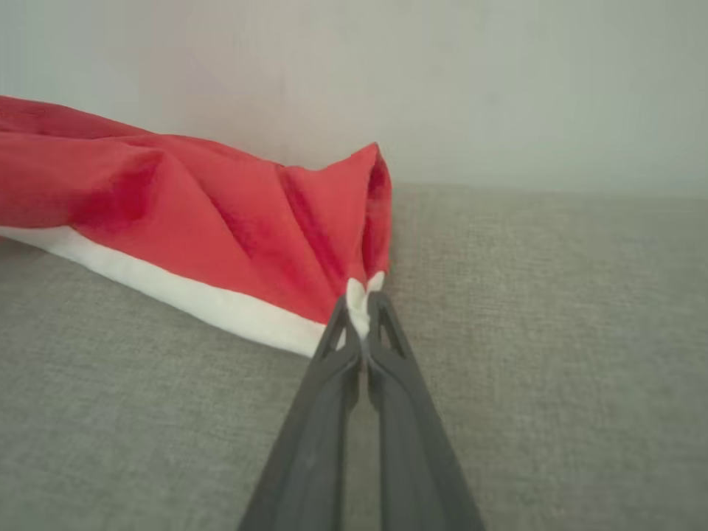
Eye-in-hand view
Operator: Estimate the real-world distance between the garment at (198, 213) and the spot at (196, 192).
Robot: The spot at (196, 192) lies at a distance from the garment at (198, 213) of about 0.5 inches.
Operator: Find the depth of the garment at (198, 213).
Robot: Judging by eye, the garment at (198, 213) is 6.6 inches from the camera.
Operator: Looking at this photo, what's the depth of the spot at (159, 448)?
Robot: Measured from the camera, the spot at (159, 448) is 4.2 inches away.
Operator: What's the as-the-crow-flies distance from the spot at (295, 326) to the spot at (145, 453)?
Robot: Between the spot at (295, 326) and the spot at (145, 453), the distance is 2.3 inches.
